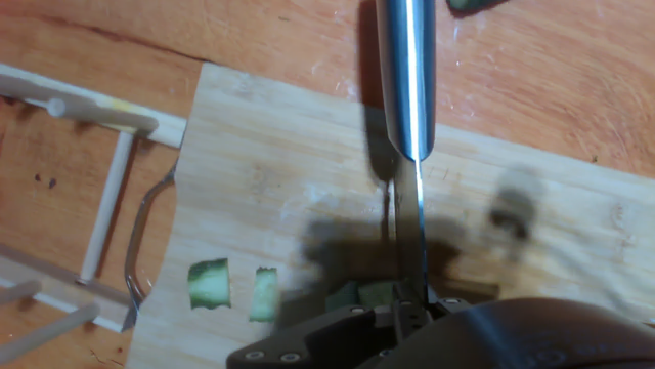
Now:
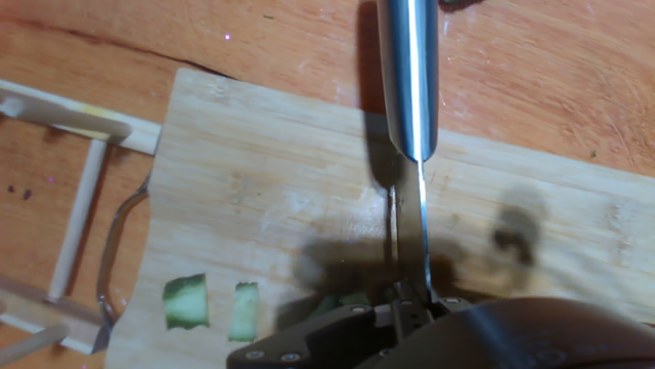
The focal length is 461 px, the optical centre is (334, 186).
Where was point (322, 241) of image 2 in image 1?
[338, 231]
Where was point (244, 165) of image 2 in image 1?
[265, 158]
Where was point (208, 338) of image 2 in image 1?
[229, 318]
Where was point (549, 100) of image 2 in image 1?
[555, 104]
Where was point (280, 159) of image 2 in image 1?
[300, 153]
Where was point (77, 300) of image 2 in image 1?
[106, 283]
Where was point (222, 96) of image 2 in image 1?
[246, 92]
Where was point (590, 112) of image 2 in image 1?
[593, 116]
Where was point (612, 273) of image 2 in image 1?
[609, 268]
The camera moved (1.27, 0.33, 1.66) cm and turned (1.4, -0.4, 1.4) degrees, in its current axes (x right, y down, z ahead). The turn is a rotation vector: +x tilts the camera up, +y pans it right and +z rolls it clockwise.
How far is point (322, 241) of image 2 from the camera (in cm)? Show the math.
In image 1: (338, 231)
Lens distortion: small
Corrected for the turn = (338, 231) rotated by (-1.4, 0.4, -1.4) degrees = (342, 242)
Parallax in x = 342 - 322 = 20 px
Pixels from centre = 342 - 334 = 8 px
Depth = (focal length * move right - pixels from centre * move ahead) / parallax = (461 * 1.27 - 8 * 1.66) / 20 = (585.47 - 13.28) / 20 = 572.19 / 20 = 28.6 cm
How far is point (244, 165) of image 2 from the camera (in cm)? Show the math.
In image 1: (265, 158)
Lens distortion: small
Corrected for the turn = (265, 158) rotated by (-1.4, 0.4, -1.4) degrees = (268, 171)
Parallax in x = 268 - 244 = 24 px
Pixels from centre = 268 - 334 = -66 px
Depth = (focal length * move right - pixels from centre * move ahead) / parallax = (461 * 1.27 - (-66) * 1.66) / 24 = (585.47 - (-109.56)) / 24 = 695.03 / 24 = 29.0 cm
